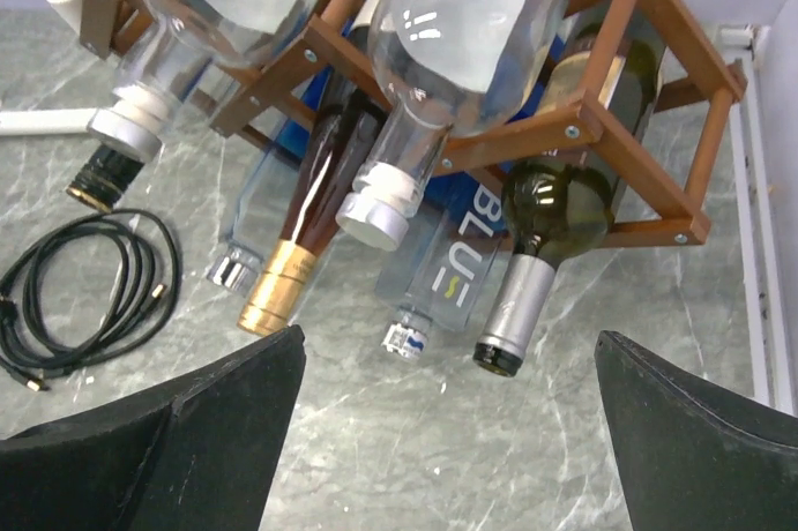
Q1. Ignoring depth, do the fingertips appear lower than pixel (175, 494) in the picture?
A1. No.

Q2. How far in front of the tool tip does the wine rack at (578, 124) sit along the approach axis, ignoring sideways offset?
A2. About 0.133m.

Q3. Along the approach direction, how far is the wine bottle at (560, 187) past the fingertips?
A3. About 0.150m.

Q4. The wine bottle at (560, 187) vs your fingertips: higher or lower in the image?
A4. Higher.

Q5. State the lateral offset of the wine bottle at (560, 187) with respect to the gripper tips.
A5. Right by 0.061m.

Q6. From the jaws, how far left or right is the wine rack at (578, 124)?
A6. Right by 0.060m.

